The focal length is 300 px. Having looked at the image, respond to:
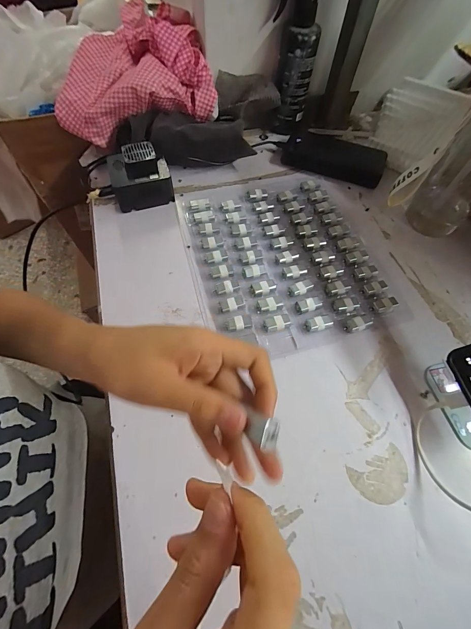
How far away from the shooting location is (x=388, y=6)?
1.352ft

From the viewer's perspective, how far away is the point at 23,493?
0.692 ft

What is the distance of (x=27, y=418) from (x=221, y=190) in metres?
0.360

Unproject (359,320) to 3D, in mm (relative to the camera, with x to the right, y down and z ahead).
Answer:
(138, 4, 333)

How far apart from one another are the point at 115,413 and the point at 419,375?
1.014ft

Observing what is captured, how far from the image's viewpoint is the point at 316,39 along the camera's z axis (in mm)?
385

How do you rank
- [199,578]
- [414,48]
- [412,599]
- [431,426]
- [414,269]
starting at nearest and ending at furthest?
[199,578], [412,599], [431,426], [414,269], [414,48]

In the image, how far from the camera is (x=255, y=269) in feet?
1.161

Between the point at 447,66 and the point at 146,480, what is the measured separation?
84.5cm

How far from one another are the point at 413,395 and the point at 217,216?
0.314 metres

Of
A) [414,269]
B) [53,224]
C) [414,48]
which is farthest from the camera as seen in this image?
[53,224]

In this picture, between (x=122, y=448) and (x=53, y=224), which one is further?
(x=53, y=224)

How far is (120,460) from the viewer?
0.909 feet

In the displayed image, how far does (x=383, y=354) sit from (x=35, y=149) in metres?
0.576

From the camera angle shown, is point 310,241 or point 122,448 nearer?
point 122,448

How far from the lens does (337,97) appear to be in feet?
1.557

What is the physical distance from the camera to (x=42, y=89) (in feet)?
1.366

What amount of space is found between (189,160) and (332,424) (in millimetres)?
404

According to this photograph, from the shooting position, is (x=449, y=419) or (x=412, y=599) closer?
(x=412, y=599)

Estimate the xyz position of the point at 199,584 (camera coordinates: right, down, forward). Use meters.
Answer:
(-0.013, 0.098, 0.119)

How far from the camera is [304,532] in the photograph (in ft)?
0.850

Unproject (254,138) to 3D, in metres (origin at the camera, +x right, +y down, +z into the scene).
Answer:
(0.035, -0.314, 0.498)

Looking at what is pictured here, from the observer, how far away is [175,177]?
43.7 cm
